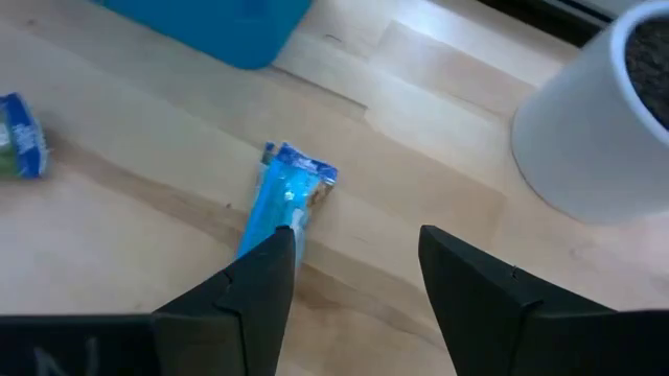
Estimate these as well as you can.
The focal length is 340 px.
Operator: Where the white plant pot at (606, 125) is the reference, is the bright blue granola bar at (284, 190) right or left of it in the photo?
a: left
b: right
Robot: a
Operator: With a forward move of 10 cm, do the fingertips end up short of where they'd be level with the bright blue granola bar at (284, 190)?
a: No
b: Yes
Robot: a
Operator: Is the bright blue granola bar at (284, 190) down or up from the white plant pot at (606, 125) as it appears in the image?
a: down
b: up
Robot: a
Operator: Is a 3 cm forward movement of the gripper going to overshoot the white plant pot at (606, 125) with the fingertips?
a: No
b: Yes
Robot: a
